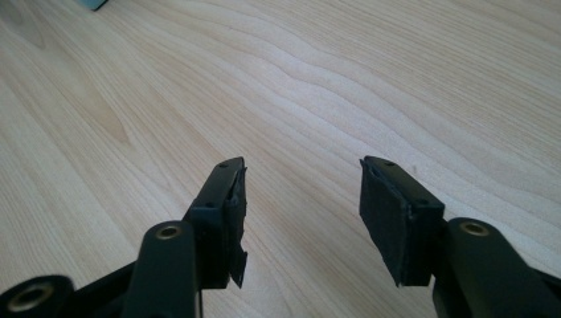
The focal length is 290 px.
Comparing how far point (285, 21) and point (547, 100) are from the camera, the farther is point (285, 21).
Comparing how far point (495, 85) and point (282, 45) are from the camera, the farther is point (282, 45).
Comparing how far point (257, 73) and point (250, 288) are from the camera, the farther is point (257, 73).
The distance from point (547, 100) to point (257, 73) is seventeen centimetres.
The distance of point (414, 21) from point (250, 288) is about nineteen centimetres.
